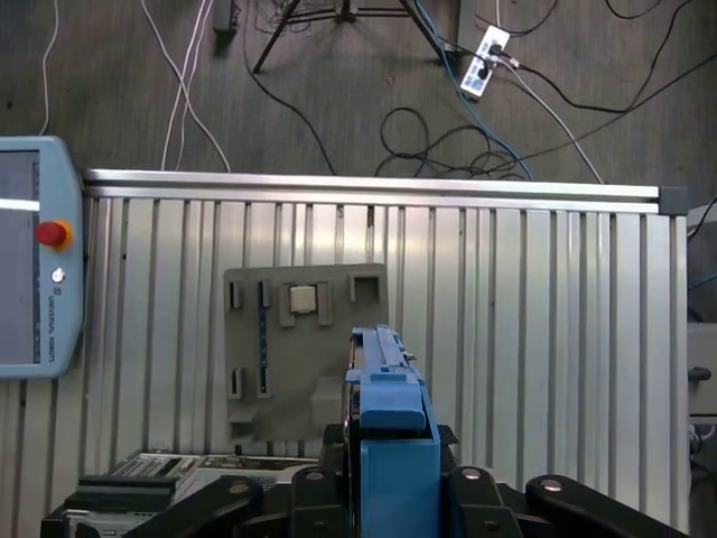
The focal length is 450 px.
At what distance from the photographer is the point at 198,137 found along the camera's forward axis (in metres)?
1.439

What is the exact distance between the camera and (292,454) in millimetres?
559

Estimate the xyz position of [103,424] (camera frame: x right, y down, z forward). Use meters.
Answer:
(-0.322, 0.191, 0.561)

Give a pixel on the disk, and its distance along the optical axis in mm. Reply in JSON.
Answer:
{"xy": [387, 406], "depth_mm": 122}

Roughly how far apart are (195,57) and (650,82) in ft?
4.964

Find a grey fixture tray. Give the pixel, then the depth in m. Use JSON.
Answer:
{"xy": [280, 370], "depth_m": 0.558}

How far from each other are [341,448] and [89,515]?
389 mm

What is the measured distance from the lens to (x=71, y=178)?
1.767 feet

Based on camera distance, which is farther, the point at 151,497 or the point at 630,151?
the point at 630,151

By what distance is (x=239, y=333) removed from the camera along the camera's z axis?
1.837ft

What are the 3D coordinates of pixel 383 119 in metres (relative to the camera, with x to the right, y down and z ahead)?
(0.091, -0.503, 1.446)

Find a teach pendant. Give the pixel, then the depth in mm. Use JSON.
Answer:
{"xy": [35, 259], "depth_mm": 537}

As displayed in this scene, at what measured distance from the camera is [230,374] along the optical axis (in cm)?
54.0

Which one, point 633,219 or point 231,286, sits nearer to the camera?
point 231,286

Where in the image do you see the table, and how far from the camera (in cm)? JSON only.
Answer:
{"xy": [538, 335], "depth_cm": 57.3}

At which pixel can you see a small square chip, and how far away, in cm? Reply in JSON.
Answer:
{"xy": [304, 299], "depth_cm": 55.4}

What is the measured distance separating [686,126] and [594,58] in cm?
37.9

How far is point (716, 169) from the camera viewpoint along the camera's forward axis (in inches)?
57.40

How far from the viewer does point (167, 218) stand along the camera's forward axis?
1.888ft

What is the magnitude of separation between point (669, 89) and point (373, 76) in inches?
38.97

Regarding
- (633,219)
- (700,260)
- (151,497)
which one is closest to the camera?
(151,497)

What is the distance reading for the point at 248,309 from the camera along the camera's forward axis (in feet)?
1.839
